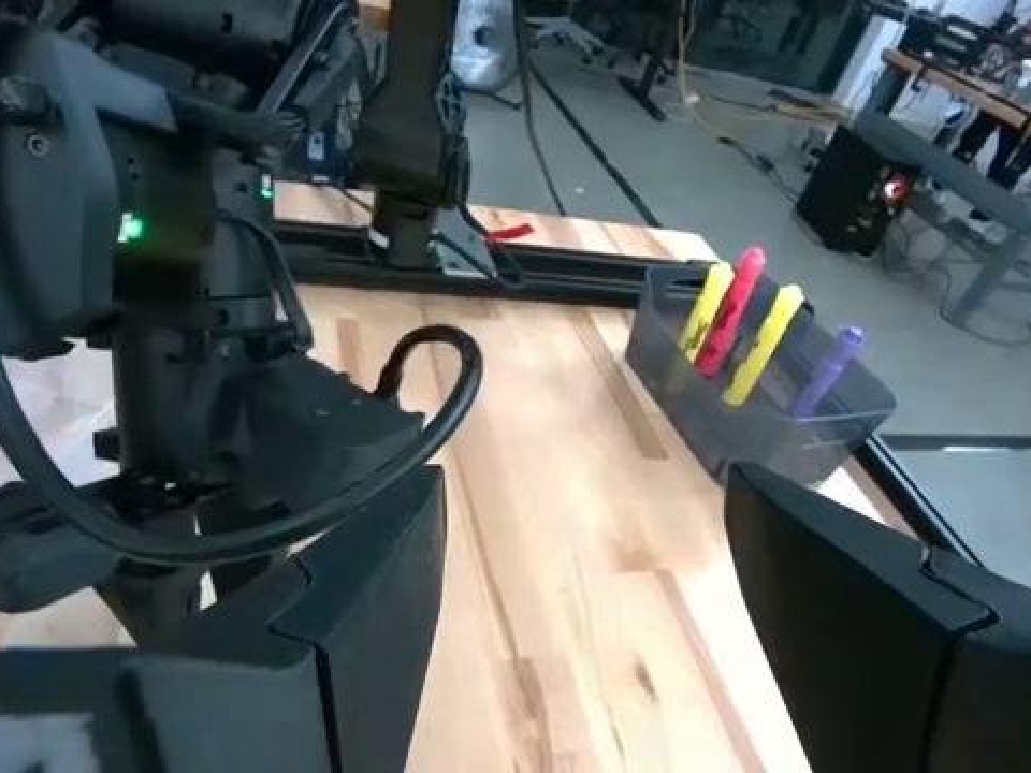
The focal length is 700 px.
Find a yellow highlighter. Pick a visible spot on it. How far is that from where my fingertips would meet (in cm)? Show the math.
Where the fingertips would meet: pixel (601, 500), depth ≈ 10.9 cm
Yellow highlighter: pixel (722, 275), depth ≈ 54.0 cm
Forward = object depth - fingertip depth = 54.0 - 10.9 = 43.1 cm
Right of the fingertips ≈ 13.5 cm
Down from the fingertips ≈ -10.0 cm
Total distance = sqrt(forward^2 + right^2 + down^2) = sqrt(43.1^2 + 13.5^2 + (-10.0)^2) = 46.3 cm
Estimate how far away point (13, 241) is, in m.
0.156
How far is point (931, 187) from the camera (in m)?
3.420
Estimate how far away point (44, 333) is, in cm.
16.0
